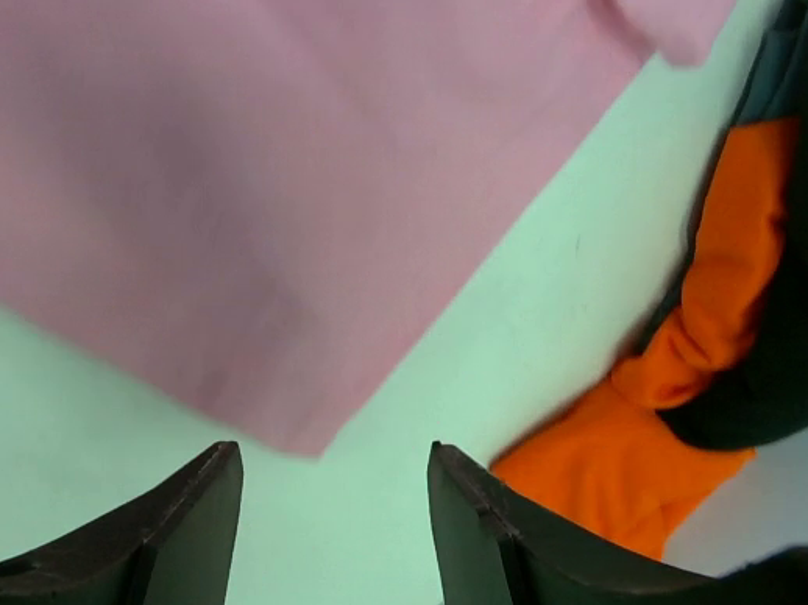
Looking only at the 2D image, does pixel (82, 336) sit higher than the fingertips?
Yes.
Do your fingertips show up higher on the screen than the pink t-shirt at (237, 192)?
No.
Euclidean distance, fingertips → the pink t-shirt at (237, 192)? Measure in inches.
3.3 inches, roughly.
